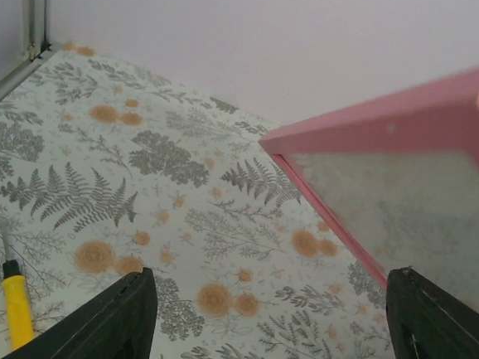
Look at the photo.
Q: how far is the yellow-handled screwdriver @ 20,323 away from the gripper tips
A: The fingertips are 33.3 cm from the yellow-handled screwdriver @ 20,323.
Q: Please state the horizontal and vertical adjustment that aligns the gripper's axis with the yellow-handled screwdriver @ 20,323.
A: To line the gripper up with the yellow-handled screwdriver @ 20,323 in its own frame, it should move 22.3 cm left and 19.7 cm down.
